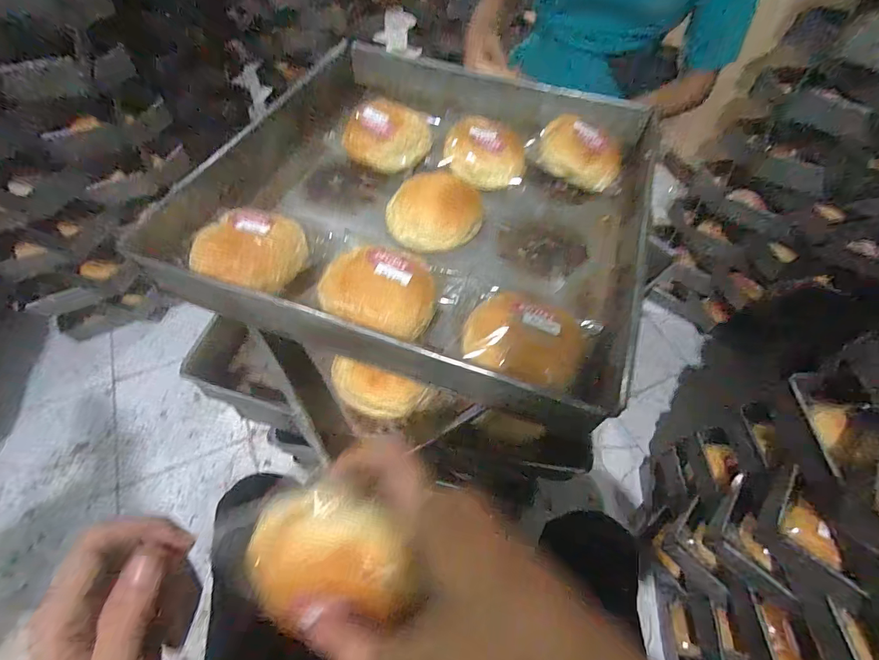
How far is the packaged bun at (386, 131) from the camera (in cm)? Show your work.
Opposite edges: (341, 138), (432, 138)
True span ≈ 10.3 cm
Span in pixels = 432 − 341 = 91 px
Focal length ≈ 410 px
Distance = focal length × true span ÷ span in pixels = 410 × 10.3 ÷ 91 = 46.4 cm
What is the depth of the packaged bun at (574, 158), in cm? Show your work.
Opposite edges: (540, 133), (618, 177)
True span ≈ 10.4 cm
Span in pixels = √((618 − 540)² + (177 − 133)²) = 90 px
Distance = focal length × true span ÷ span in pixels = 410 × 10.4 ÷ 90 = 47.4 cm
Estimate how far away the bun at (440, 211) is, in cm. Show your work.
Opposite edges: (384, 211), (483, 211)
True span ≈ 10.3 cm
Span in pixels = 483 − 384 = 99 px
Distance = focal length × true span ÷ span in pixels = 410 × 10.3 ÷ 99 = 42.7 cm
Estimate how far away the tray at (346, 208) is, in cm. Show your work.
Opposite edges: (124, 234), (625, 406)
True span ≈ 55.9 cm
Span in pixels = √((625 − 124)² + (406 − 234)²) = 530 px
Distance = focal length × true span ÷ span in pixels = 410 × 55.9 ÷ 530 = 43.2 cm
